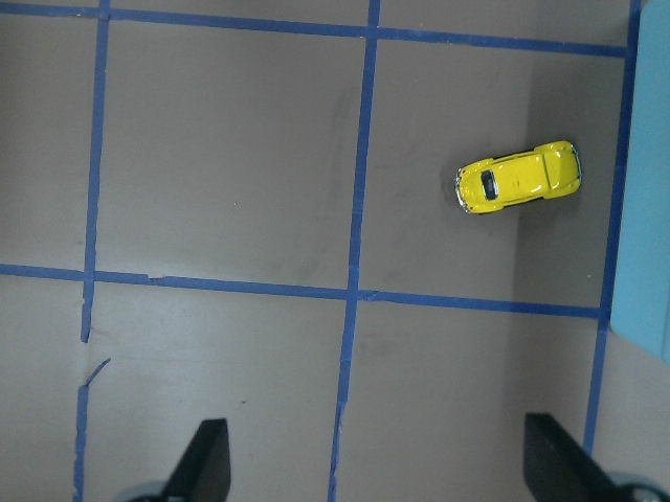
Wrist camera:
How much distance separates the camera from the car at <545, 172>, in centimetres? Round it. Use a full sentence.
In camera coordinates, the car at <545, 172> has a depth of 42 cm.
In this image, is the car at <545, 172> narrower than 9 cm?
Yes
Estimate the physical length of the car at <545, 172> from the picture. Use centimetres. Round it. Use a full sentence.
The longest side of the car at <545, 172> is approximately 11 cm.
